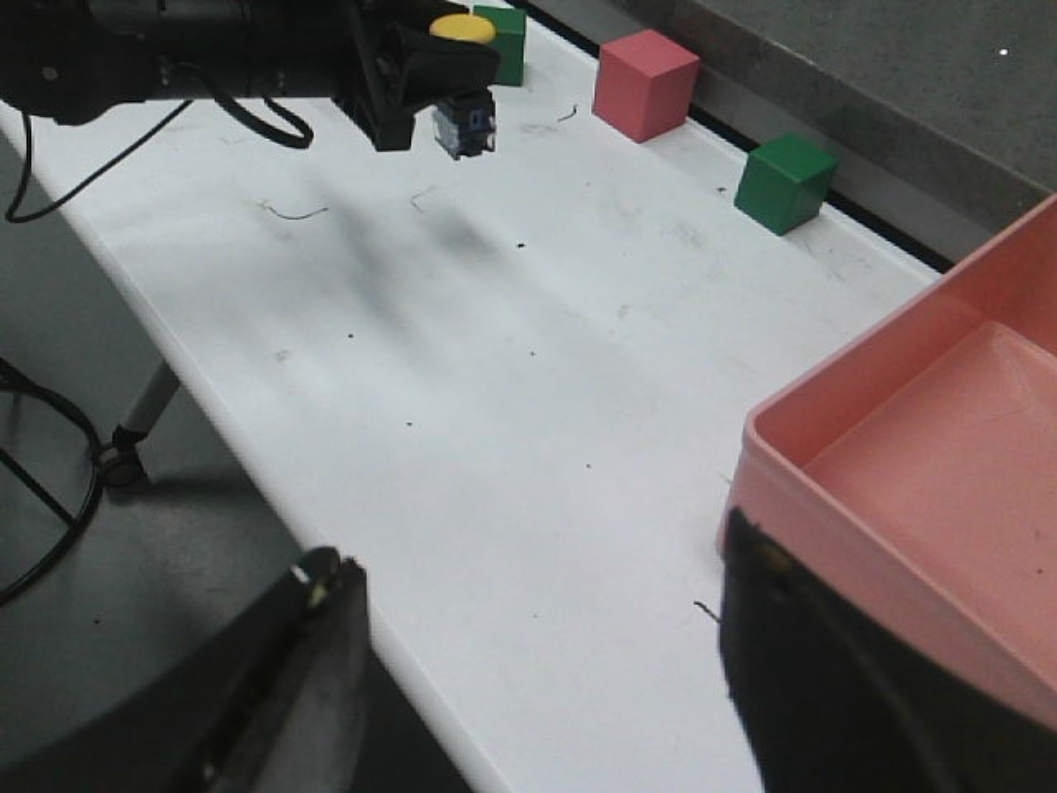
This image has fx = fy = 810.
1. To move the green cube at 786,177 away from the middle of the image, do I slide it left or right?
right
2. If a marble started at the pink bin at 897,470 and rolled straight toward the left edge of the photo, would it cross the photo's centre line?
yes
